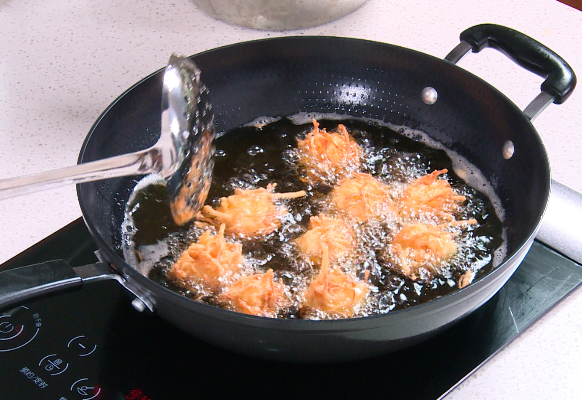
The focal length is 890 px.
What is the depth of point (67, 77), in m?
0.885
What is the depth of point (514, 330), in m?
0.654
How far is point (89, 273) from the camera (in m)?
0.595
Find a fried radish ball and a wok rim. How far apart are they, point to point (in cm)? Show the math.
Fried radish ball: pixel (249, 211), depth ≈ 71.4 cm
Wok rim: pixel (328, 322), depth ≈ 55.5 cm
Difference in the image plane ≈ 8.7 cm
Depth difference = 71.4 − 55.5 = 15.9 cm
Total distance = √(difference in the image plane² + depth difference²) = √(8.7² + 15.9²) = 18.1 cm
